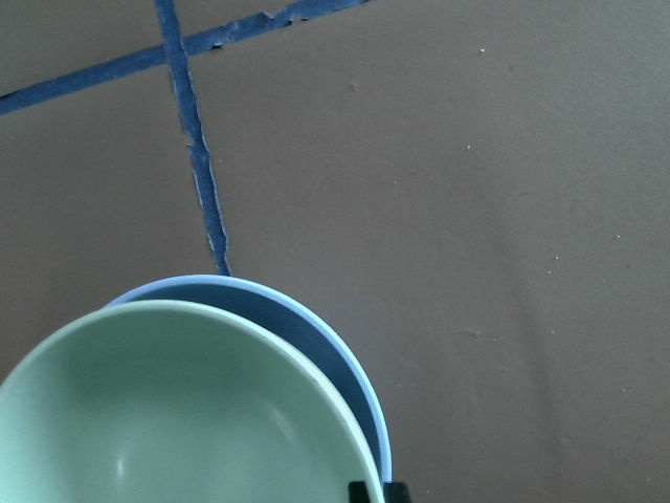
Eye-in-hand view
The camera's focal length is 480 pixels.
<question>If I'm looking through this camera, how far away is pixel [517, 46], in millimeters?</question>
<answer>Estimated at 214 mm.</answer>
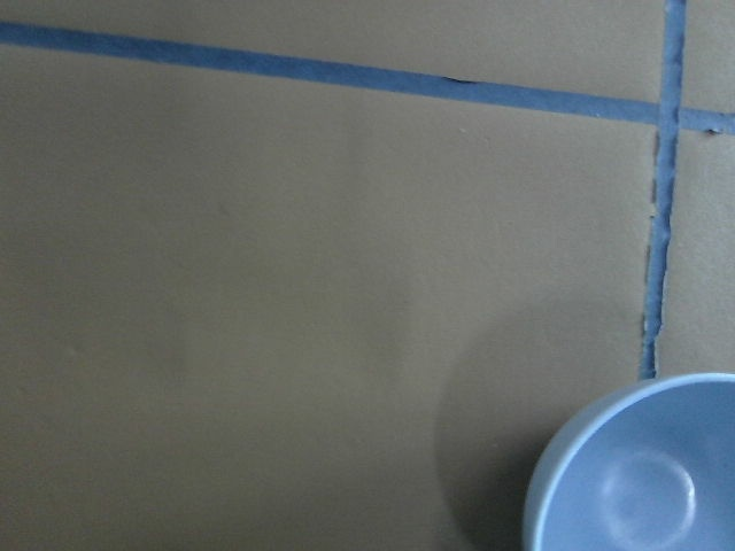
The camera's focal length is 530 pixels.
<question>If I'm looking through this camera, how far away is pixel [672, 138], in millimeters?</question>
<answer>Estimated at 244 mm.</answer>
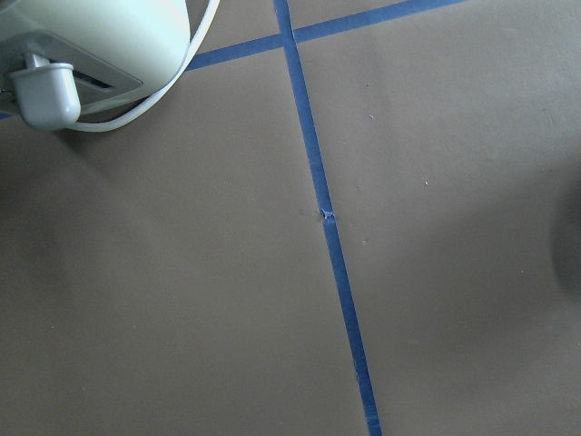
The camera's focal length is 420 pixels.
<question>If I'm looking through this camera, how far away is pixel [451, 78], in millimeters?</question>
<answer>Estimated at 305 mm.</answer>
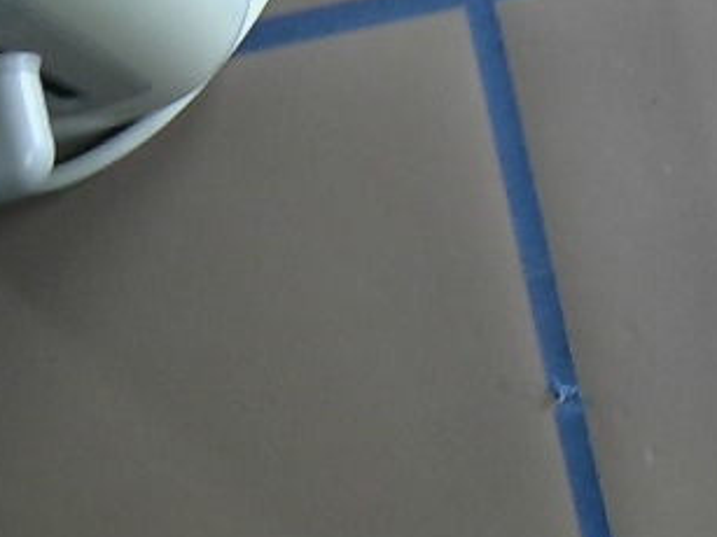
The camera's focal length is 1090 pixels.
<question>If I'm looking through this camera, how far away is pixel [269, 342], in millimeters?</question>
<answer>Estimated at 355 mm.</answer>
